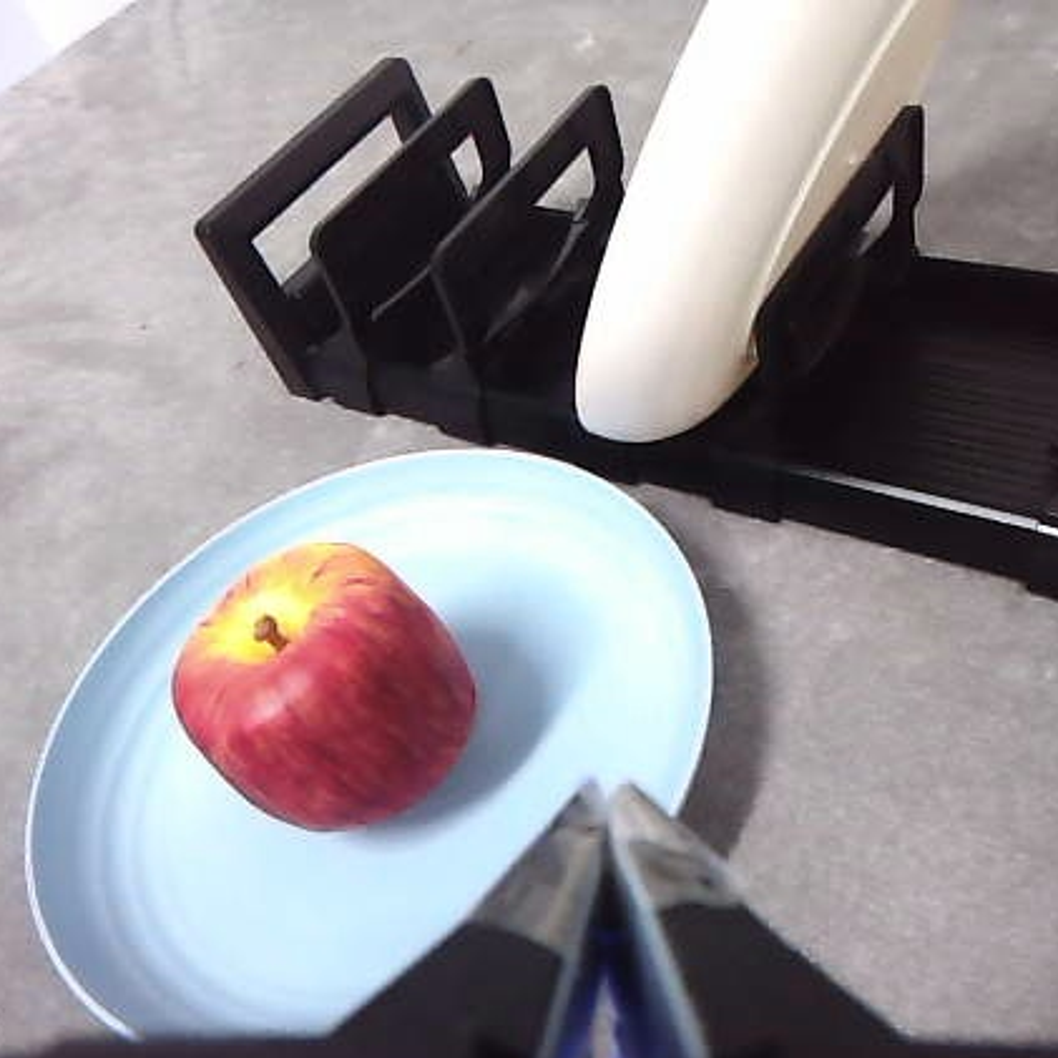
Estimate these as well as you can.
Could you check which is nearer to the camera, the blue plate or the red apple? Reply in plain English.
The red apple is nearer.
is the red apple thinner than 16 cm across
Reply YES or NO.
YES
